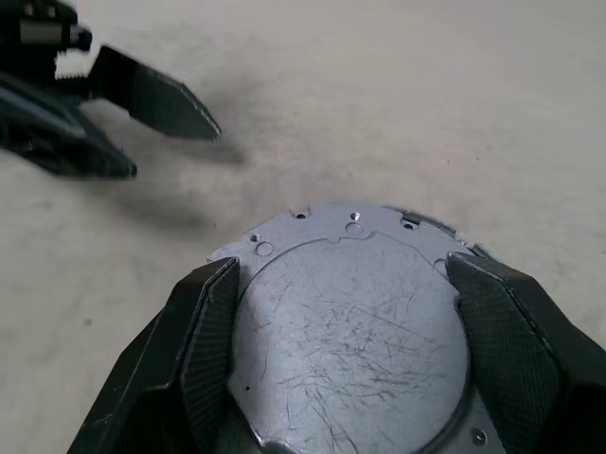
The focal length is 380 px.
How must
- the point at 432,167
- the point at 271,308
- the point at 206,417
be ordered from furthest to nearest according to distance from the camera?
the point at 432,167, the point at 271,308, the point at 206,417

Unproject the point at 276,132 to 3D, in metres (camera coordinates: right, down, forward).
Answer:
(-0.013, -0.055, 0.218)

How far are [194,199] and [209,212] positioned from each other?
0.013m

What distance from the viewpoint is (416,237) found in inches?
4.30

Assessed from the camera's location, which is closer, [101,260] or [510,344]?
[510,344]

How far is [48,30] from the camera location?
0.529 ft

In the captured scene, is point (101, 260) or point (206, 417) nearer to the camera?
point (206, 417)

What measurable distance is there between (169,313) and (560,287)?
0.151 meters

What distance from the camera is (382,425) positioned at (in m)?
0.076

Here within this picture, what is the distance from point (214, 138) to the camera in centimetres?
17.4

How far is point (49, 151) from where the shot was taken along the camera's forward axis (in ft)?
0.441

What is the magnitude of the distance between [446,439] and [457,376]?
0.53 inches

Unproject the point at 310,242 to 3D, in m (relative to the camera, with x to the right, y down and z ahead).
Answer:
(0.003, 0.004, 0.109)

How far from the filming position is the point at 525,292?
0.072 metres

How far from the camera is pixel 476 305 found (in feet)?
0.280

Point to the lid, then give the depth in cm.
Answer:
[350, 323], 9.2 cm

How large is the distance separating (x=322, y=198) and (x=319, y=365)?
0.107 m

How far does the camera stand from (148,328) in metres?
0.068
